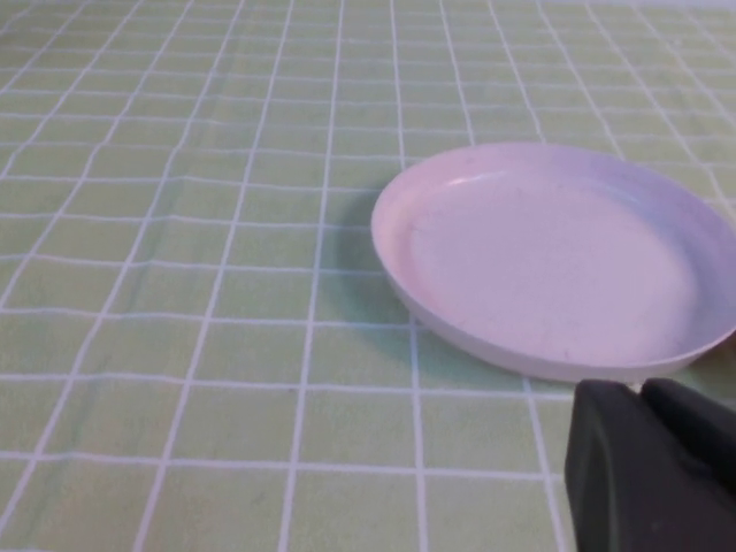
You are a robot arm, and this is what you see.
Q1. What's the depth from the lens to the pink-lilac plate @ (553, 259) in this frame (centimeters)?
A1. 36.1 centimeters

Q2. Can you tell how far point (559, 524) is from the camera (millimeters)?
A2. 246 millimeters

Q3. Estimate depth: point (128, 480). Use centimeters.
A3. 25.4 centimeters

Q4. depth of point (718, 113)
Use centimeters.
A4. 50.3 centimeters

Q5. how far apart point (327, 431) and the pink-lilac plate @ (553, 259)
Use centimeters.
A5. 16.0 centimeters

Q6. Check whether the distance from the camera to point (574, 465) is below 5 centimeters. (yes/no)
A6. No

